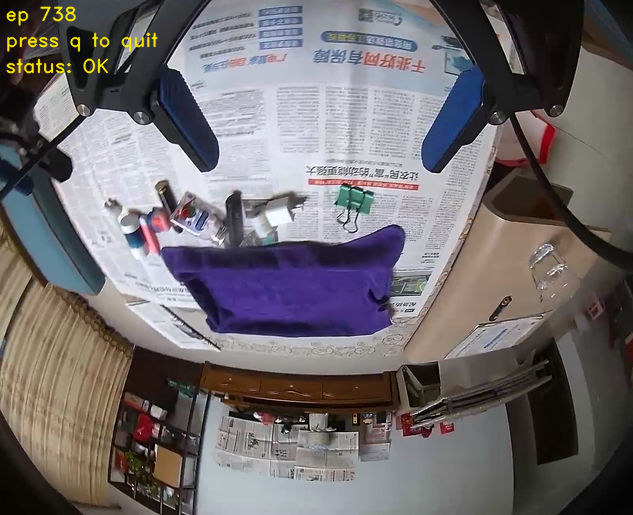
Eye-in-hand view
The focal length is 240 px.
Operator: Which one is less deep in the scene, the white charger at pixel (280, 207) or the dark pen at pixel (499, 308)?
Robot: the white charger
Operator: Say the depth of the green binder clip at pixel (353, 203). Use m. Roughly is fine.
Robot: Close to 0.29 metres.
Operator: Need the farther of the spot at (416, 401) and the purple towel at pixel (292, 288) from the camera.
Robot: The spot at (416, 401) is deeper.
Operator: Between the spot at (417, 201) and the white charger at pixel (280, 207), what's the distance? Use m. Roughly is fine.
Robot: The distance is about 0.17 metres.
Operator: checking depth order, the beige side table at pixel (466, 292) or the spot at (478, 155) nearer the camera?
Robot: The spot at (478, 155) sits closer.
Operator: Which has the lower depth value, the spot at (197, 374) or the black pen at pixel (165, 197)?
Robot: The black pen at pixel (165, 197), I think.
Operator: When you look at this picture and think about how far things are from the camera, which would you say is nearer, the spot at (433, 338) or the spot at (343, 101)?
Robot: Should be the spot at (343, 101).
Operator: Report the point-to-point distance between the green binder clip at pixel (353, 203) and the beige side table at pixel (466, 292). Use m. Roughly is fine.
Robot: Looks like 0.26 metres.
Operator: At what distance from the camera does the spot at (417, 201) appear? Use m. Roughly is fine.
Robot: The depth is 0.29 metres.
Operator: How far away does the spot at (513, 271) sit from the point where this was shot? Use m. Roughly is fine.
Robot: Approximately 0.32 metres.
